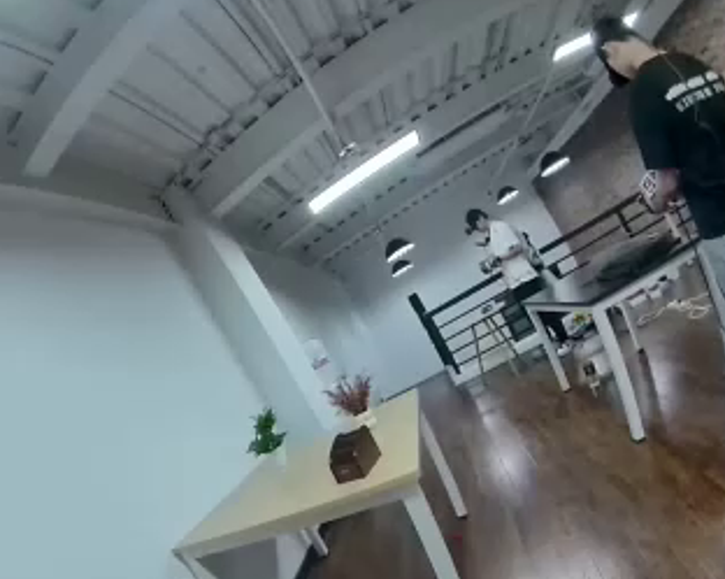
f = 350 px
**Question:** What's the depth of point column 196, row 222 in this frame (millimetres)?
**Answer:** 2373 millimetres

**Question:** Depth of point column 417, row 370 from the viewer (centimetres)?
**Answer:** 518.7 centimetres

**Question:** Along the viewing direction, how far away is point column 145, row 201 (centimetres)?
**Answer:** 210.0 centimetres

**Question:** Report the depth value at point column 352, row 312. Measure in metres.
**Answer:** 5.327 metres

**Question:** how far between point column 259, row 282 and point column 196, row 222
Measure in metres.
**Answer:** 0.636 metres

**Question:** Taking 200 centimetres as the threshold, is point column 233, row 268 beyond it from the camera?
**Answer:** yes

